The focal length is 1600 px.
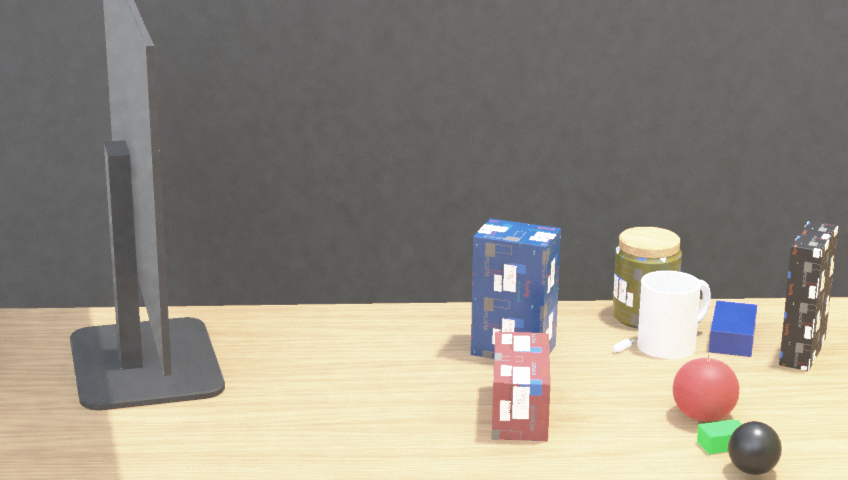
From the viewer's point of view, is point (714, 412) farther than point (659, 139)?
No

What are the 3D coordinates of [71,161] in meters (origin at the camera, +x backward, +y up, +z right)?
(-2.305, 0.113, -0.508)

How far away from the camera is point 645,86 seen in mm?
2311

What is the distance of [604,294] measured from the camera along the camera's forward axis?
242.9cm

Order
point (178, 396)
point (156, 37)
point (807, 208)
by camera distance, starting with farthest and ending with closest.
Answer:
1. point (807, 208)
2. point (156, 37)
3. point (178, 396)

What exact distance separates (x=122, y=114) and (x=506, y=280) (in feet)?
1.646

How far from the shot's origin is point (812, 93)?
91.70 inches

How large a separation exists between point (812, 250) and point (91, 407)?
2.844 ft

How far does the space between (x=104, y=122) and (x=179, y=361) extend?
1.619 ft

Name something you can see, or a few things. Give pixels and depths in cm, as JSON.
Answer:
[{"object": "box", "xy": [514, 282], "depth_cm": 193.3}, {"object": "monitor", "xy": [138, 250], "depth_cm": 184.8}]

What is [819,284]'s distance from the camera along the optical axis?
6.301 feet

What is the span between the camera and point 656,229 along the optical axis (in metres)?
2.084

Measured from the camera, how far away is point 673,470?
68.00 inches

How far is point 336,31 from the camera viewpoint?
2256 mm

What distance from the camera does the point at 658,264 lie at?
79.79 inches

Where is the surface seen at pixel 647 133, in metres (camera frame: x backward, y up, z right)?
(-2.338, 0.156, 0.327)

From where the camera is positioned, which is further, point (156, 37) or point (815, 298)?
point (156, 37)

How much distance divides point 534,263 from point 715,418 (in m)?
0.283
